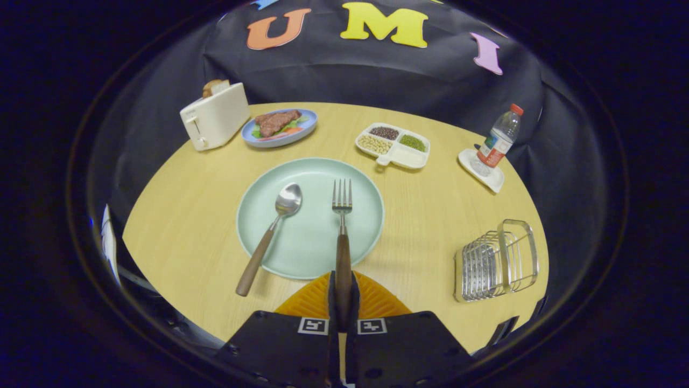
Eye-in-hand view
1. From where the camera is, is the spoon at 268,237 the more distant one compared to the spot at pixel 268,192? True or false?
False.
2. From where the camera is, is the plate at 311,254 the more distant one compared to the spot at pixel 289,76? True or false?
False.
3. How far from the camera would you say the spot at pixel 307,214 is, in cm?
Its depth is about 25.3 cm.
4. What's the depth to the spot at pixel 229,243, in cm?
Somewhere near 21.4 cm.
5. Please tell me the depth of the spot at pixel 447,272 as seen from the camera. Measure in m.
Its depth is about 0.203 m.
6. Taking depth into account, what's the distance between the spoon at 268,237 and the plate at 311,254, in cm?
That's roughly 6.1 cm.
